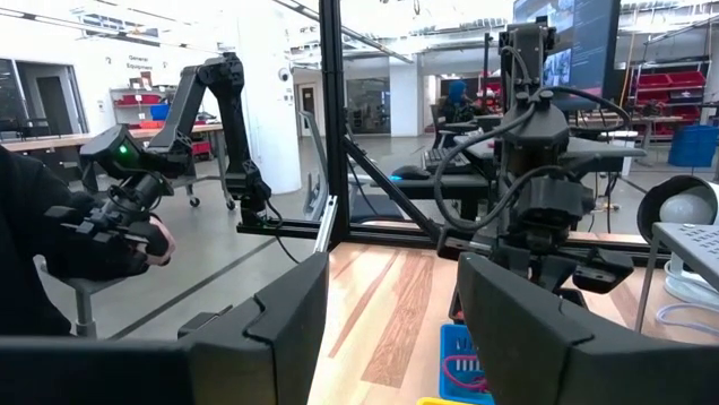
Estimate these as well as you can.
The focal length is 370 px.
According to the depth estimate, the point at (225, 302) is two hundred twenty-one centimetres from the camera.
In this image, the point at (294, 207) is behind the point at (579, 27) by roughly two hundred eighty centimetres.
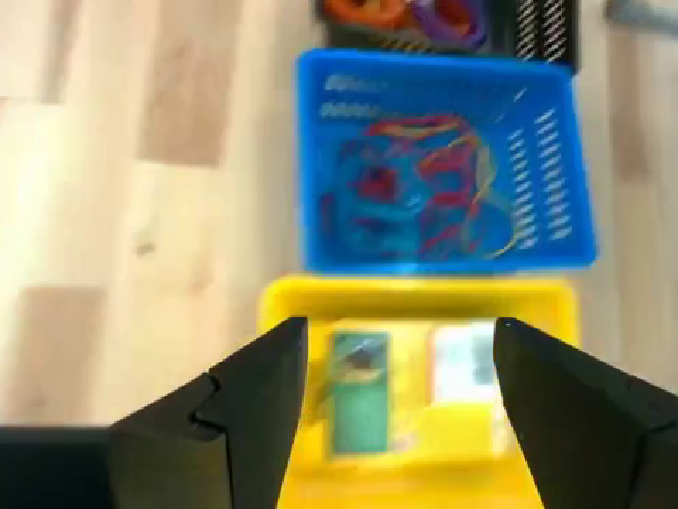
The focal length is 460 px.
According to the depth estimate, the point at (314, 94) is twenty-four centimetres from the camera.
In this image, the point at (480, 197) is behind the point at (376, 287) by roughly seven centimetres.
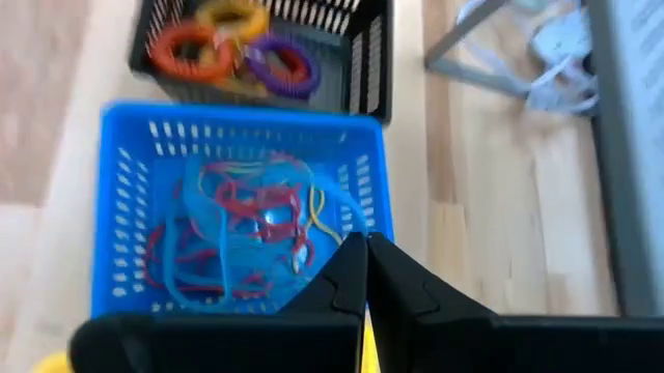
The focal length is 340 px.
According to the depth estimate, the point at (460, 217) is twenty-nine centimetres from the camera.
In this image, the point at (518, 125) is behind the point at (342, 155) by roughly ten centimetres.
